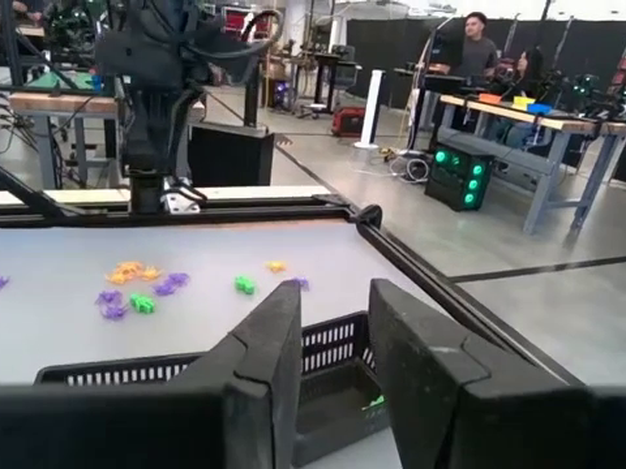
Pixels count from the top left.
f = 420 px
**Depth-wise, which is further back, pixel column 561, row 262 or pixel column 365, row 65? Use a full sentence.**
Checking pixel column 561, row 262 against pixel column 365, row 65, the farther from the camera turns out to be pixel column 365, row 65.

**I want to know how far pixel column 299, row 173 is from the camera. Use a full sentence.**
The camera sees pixel column 299, row 173 at a depth of 3.79 metres.

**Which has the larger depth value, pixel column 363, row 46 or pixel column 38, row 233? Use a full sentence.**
Of pixel column 363, row 46 and pixel column 38, row 233, the more remote from the camera is pixel column 363, row 46.

